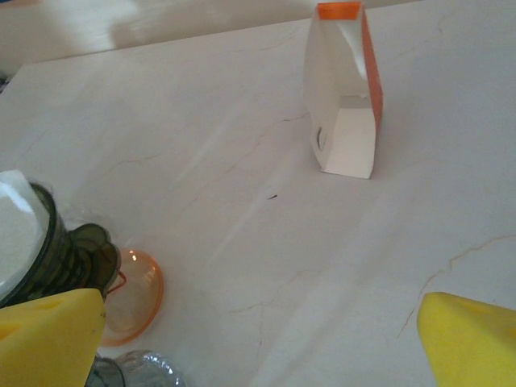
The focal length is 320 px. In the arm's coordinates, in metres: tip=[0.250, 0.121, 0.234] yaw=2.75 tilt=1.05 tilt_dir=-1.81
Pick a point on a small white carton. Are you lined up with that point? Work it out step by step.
Small white carton: pixel (347, 104)
Spot straight below the gripper: (322, 363)
Offset right in the image ≈ 0.061 m
Offset up in the image ≈ 0.296 m
Image right, in the arm's axes = (cos(yaw), sin(yaw)) = (cos(2.75), sin(2.75)) = (-0.924, 0.382)
Image up, in the arm's axes = (-sin(yaw), cos(yaw)) = (-0.382, -0.924)
Move = offset right · image right + offset up · image up = 0.061 · (-0.924, 0.382) + 0.296 · (-0.382, -0.924) = (-0.169, -0.250) m
Goal = tip + move = (0.250, 0.121) + (-0.169, -0.250) = (0.081, -0.129) m
Length of the move = √((-0.169)² + (-0.250)²) = 0.302 m
Lined up (within 0.02 m)? 0.302 ≥ 0.02, so no
